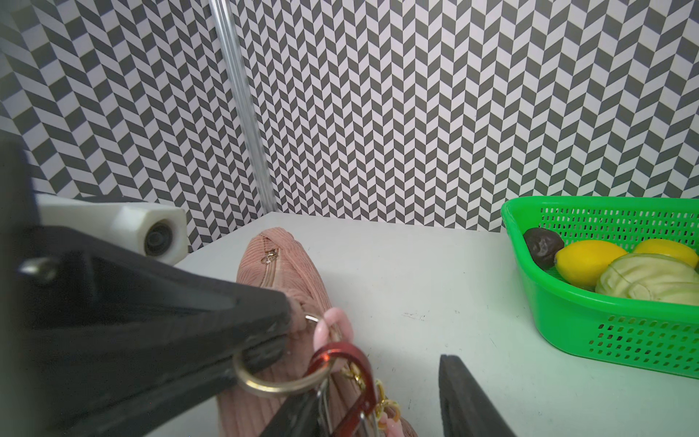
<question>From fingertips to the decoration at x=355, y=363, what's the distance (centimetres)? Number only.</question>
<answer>0.7</answer>
